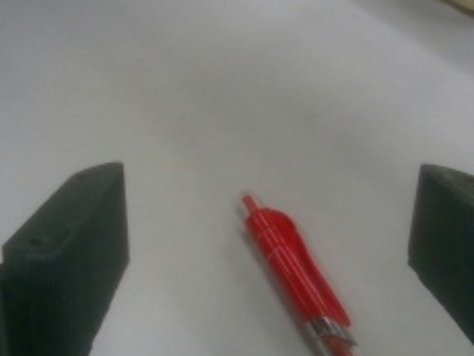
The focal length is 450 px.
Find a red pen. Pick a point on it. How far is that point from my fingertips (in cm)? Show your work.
Where the fingertips would meet: at (263, 186), depth ≈ 11.2 cm
Red pen: at (314, 301), depth ≈ 14.8 cm
Ahead = object depth − fingertip depth = 14.8 − 11.2 = 3.6 cm
Right of the fingertips ≈ 2.0 cm
Down from the fingertips ≈ 4.0 cm
Distance = √(ahead² + right² + down²) = √(3.6² + 2.0² + 4.0²) = 5.7 cm
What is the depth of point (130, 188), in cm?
18.5
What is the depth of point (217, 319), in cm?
15.5
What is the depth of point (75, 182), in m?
0.089
